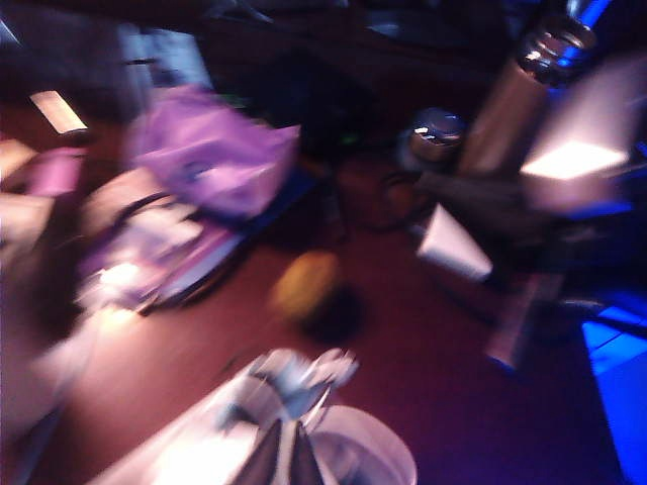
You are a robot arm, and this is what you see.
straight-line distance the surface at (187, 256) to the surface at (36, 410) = 180 mm
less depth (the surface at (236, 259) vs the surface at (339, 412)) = the surface at (339, 412)
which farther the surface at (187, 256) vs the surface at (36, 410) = the surface at (187, 256)
